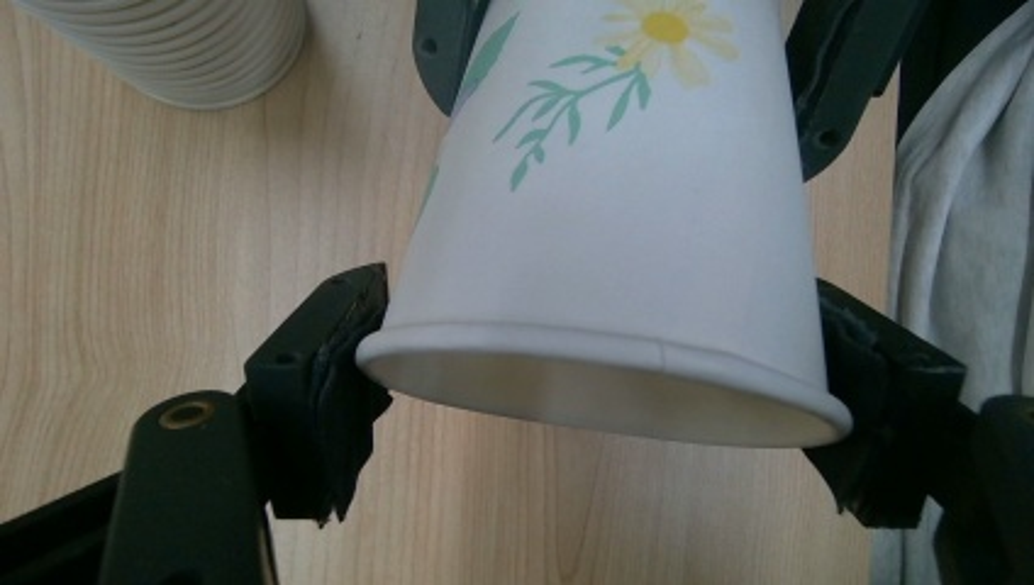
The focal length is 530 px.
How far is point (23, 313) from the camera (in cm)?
18.2
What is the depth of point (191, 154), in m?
0.190
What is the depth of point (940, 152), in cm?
22.0
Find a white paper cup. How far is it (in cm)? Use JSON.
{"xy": [606, 308], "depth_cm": 5.5}
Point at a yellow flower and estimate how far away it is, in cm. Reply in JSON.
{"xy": [698, 30], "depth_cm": 6.6}
